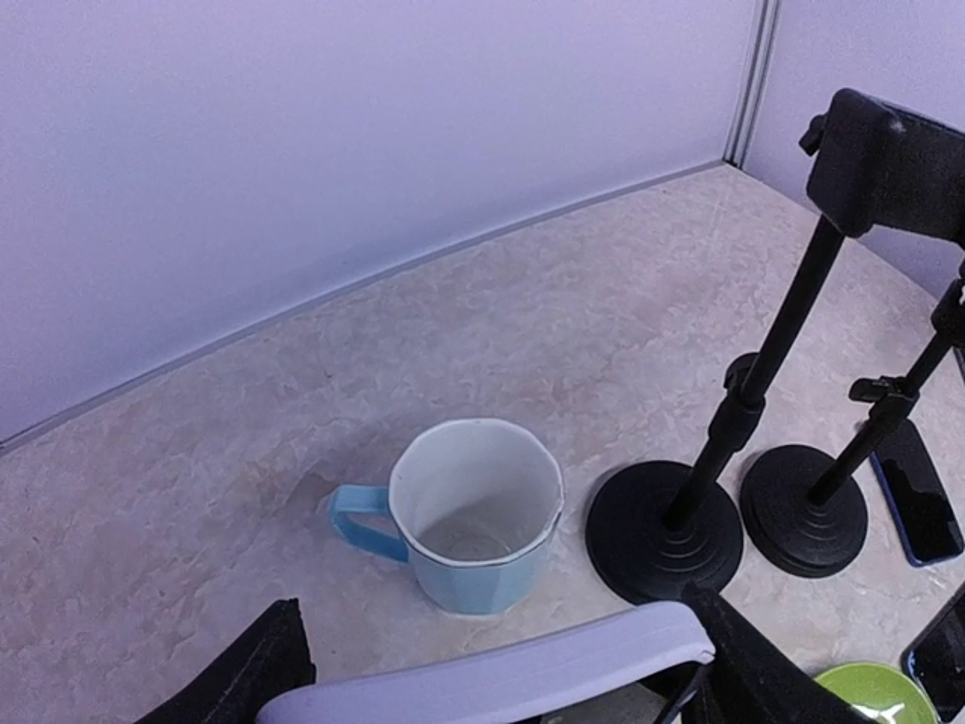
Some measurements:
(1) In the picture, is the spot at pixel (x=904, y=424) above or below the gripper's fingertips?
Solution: above
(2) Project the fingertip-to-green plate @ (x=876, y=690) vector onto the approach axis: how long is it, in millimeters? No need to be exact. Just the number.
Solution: 54
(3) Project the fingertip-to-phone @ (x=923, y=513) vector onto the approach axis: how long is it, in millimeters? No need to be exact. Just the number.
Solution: 175
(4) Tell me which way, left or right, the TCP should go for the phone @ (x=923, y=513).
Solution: right
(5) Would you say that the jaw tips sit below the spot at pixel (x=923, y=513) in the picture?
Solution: yes
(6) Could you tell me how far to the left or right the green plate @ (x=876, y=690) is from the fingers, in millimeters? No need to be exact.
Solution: right by 259
